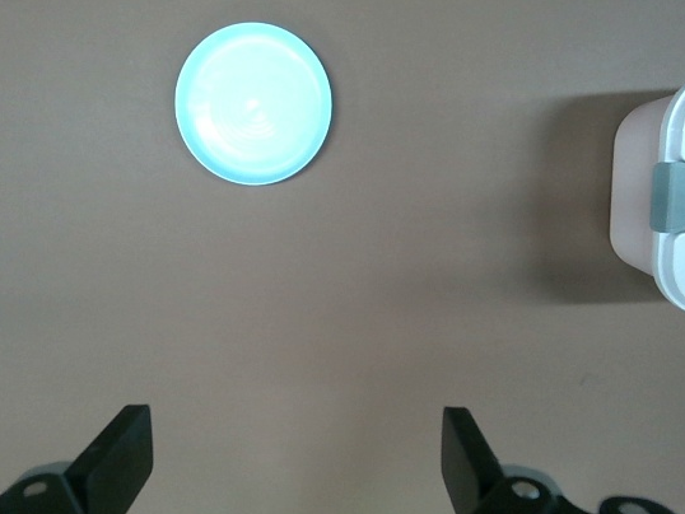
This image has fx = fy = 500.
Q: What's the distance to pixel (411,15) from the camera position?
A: 57.0 cm
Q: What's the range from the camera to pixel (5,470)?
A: 68.9 cm
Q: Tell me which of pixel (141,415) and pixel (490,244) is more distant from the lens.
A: pixel (490,244)
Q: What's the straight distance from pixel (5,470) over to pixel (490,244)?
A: 74.2 cm
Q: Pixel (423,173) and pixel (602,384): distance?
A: 36.9 cm
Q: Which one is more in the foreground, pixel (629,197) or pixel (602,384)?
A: pixel (629,197)
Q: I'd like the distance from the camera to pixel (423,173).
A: 60.6 cm
